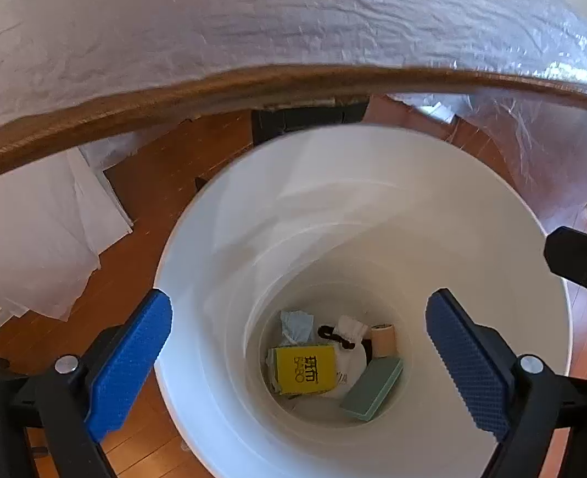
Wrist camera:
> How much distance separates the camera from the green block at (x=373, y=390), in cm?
36.0 cm
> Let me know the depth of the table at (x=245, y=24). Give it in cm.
12.4 cm
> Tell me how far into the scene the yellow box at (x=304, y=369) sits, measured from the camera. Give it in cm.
36.2 cm
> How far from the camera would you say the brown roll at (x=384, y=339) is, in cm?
39.0 cm
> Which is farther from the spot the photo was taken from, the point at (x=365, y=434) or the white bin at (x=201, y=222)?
the point at (x=365, y=434)
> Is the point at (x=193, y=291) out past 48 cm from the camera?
no
